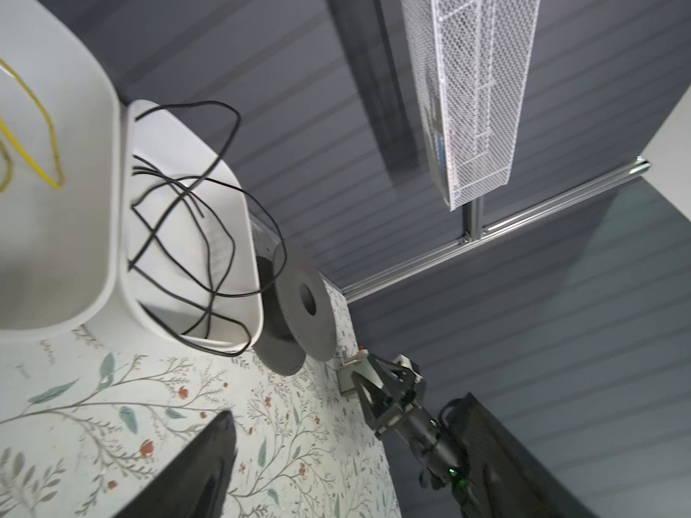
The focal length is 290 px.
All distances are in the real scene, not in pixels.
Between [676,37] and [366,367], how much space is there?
0.81 m

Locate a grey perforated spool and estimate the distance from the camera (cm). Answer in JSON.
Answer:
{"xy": [322, 331], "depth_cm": 49.5}

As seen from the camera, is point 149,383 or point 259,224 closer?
point 149,383

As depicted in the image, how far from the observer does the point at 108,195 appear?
21.9 centimetres

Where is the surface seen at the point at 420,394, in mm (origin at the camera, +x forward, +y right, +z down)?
(453, 118, 198)

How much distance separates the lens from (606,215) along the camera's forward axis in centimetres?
80.2

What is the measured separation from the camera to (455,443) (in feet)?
1.44

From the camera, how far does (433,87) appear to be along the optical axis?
35.5 cm

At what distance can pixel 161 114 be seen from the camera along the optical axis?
31.5 cm

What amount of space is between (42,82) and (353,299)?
33.49 inches

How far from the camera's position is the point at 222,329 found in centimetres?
33.7

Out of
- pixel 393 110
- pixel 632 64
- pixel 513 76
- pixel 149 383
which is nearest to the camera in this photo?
pixel 149 383

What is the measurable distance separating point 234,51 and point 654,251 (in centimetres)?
102.4

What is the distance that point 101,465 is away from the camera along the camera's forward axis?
207 millimetres

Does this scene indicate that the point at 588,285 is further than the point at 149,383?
Yes

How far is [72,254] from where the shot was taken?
20.7 cm

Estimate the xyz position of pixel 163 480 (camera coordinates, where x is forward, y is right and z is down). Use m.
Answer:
(0.067, -0.042, 0.047)

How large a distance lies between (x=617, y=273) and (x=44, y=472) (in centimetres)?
105.7
